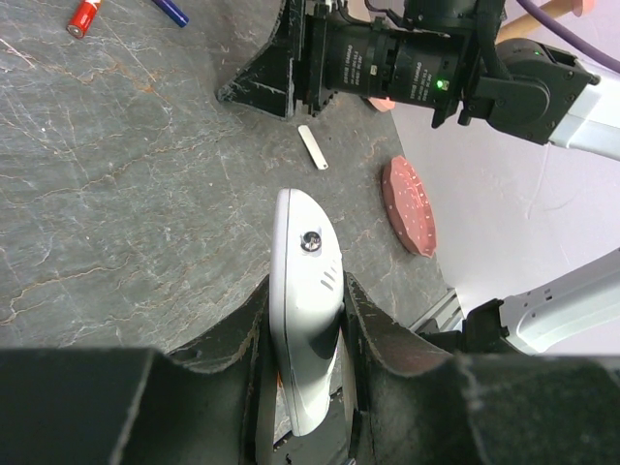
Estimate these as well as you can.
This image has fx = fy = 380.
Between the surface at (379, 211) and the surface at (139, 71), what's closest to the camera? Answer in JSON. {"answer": "surface at (139, 71)"}
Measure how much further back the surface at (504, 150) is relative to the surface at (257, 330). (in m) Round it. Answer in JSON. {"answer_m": 0.67}
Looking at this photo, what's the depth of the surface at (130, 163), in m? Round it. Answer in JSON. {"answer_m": 0.26}
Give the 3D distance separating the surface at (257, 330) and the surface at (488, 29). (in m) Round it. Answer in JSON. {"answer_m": 0.28}
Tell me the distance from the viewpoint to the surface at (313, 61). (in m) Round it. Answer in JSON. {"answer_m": 0.31}
